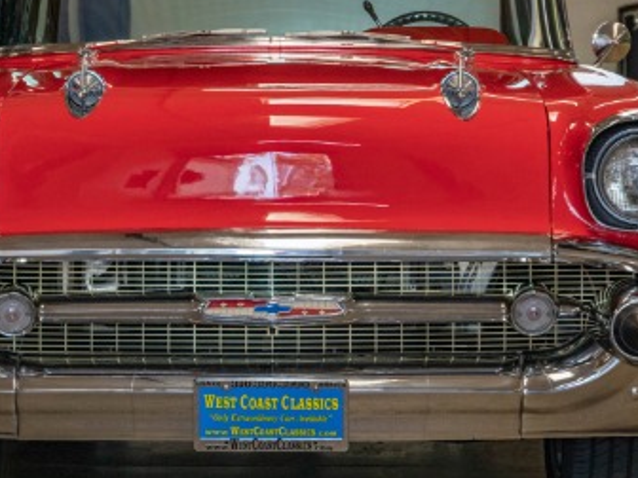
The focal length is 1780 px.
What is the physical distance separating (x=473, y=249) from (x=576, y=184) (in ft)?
0.91

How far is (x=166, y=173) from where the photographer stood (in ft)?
11.5

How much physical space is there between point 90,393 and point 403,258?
655 mm

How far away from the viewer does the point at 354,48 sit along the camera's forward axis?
416 cm

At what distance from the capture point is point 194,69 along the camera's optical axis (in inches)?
150

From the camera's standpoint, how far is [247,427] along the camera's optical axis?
345 cm

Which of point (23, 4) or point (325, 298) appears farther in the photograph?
point (23, 4)

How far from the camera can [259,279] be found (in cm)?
344

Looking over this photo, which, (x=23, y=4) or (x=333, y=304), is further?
(x=23, y=4)

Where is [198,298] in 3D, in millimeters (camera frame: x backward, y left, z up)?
(-3415, 231, -114)

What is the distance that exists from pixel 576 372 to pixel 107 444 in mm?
1847

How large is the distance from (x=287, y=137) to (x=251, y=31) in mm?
829

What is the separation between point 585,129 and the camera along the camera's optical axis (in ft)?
11.7

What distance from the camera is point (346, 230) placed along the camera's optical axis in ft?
11.3

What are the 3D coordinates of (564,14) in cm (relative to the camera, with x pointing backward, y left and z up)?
(-453, -62, 57)

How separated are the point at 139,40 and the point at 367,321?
3.90ft

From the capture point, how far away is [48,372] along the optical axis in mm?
3457

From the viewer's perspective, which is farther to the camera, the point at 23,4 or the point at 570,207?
the point at 23,4

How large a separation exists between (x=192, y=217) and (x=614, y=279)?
0.83 m

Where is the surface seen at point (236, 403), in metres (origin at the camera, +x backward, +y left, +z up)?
(-3.44, 0.16, -0.32)

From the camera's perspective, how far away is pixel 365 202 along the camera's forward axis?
3.49 meters
